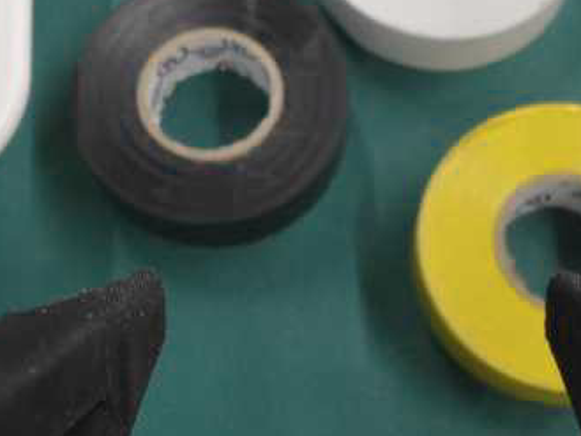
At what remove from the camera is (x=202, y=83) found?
30.7cm

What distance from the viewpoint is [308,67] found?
0.943 ft

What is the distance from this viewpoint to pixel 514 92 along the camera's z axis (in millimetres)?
305

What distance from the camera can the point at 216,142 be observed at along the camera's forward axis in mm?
301

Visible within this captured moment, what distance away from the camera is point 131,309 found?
0.473 ft

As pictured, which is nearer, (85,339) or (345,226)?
(85,339)

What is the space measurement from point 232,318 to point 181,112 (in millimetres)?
59

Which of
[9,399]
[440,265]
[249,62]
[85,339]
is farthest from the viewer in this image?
[249,62]

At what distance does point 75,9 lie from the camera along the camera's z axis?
12.36 inches

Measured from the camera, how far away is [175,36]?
0.29 m

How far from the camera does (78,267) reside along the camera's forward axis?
0.948 ft

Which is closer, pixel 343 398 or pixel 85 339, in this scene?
pixel 85 339

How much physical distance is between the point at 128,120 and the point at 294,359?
2.86 inches

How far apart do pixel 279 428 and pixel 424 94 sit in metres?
0.10

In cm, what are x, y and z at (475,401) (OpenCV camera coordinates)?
(4.6, 4.6, 27.7)

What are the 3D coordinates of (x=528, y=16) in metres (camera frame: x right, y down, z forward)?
(0.062, -0.052, 0.292)

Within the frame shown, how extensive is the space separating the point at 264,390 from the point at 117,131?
0.243ft

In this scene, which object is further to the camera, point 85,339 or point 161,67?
point 161,67

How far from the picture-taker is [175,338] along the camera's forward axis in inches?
11.13

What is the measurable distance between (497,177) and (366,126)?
43mm

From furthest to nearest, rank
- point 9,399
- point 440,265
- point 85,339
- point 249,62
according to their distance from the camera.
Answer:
point 249,62
point 440,265
point 85,339
point 9,399

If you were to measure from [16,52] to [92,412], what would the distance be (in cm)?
14.7

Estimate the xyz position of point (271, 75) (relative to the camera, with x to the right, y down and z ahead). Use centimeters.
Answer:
(-0.5, -3.6, 28.7)
